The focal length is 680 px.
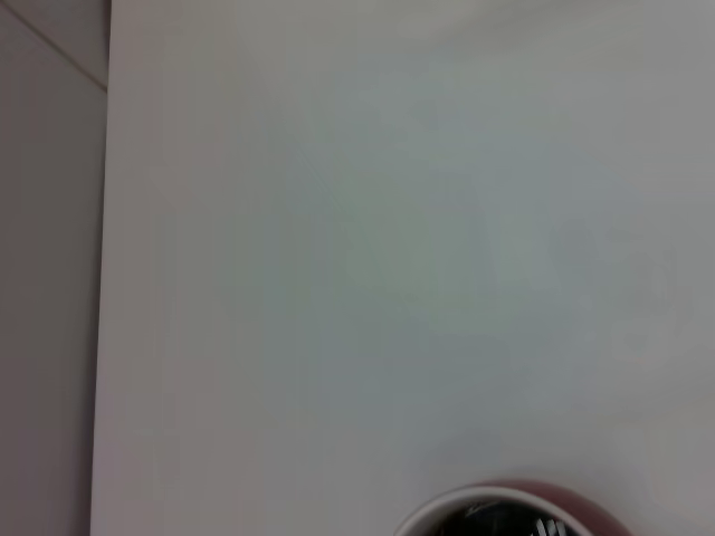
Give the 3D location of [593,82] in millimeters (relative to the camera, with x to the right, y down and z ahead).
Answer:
(123, -96, 348)

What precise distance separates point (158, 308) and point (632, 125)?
0.284 meters

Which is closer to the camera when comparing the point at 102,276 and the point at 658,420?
the point at 658,420

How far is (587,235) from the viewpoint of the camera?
321 mm

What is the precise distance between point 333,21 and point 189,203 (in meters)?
0.149

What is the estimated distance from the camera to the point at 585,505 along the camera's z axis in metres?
0.282

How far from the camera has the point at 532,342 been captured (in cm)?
31.4

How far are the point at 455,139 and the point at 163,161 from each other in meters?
0.204

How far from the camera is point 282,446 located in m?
0.350

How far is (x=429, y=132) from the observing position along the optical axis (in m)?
0.379

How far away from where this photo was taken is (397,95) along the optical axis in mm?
397

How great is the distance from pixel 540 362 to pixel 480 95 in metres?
0.152

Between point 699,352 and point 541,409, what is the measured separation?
0.225 ft

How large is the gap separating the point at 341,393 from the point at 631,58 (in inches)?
8.76

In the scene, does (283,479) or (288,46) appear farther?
(288,46)

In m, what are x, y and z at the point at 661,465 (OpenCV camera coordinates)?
(0.125, 0.078, 0.276)

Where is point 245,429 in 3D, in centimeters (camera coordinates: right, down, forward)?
(-5.6, 8.4, 36.3)

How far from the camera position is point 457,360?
1.070ft

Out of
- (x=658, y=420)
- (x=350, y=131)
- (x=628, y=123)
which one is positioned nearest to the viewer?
(x=658, y=420)

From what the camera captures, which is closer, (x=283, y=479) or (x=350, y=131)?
(x=283, y=479)

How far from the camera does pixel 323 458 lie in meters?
0.338

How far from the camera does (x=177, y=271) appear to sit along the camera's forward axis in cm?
42.2

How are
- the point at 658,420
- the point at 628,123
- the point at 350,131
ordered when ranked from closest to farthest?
1. the point at 658,420
2. the point at 628,123
3. the point at 350,131
